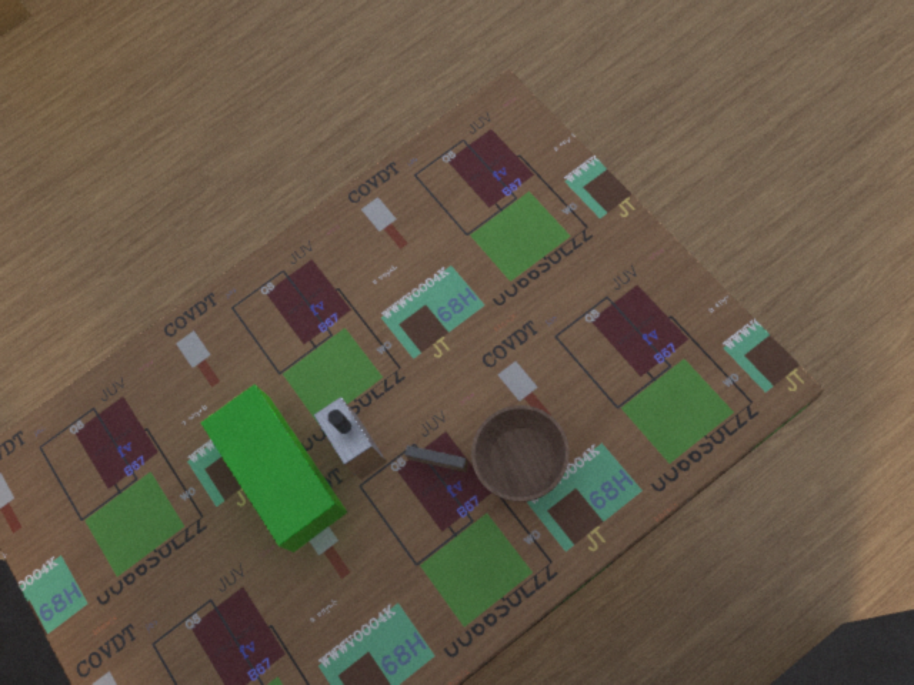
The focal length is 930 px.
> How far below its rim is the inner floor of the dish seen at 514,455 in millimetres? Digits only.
35
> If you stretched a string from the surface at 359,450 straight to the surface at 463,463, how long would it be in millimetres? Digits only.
111
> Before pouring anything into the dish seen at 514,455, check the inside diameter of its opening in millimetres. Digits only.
91
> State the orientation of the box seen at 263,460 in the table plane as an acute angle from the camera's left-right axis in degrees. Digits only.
54
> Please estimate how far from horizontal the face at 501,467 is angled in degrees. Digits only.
0
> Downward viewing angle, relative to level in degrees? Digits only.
69
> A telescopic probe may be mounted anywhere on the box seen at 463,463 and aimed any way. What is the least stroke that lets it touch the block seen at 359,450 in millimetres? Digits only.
23
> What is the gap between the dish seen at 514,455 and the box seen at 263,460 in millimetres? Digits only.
142
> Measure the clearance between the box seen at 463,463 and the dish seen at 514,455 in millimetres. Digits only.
9
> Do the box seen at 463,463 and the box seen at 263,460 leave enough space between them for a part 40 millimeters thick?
yes
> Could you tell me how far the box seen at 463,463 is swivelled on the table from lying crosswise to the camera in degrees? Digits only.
14
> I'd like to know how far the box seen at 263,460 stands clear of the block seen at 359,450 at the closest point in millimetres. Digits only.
31
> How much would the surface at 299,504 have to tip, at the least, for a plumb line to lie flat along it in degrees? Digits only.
90
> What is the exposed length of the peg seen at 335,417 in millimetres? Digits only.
36
